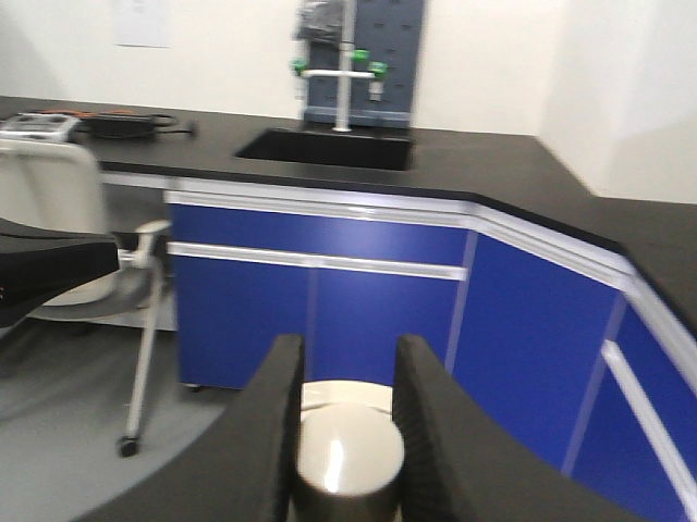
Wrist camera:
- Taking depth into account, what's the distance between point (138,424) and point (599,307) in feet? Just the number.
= 4
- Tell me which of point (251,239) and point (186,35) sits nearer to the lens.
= point (251,239)
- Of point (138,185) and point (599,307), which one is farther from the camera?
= point (138,185)
